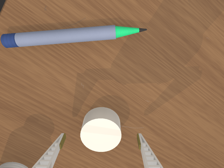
quick check: the marker left or right of the tool tip left
what depth is the marker at
Report lengths in cm. Leave out the unit. 15.5
Along the gripper frame's vertical axis, how far is the marker from where the gripper points? Report lengths in cm. 10.6 up
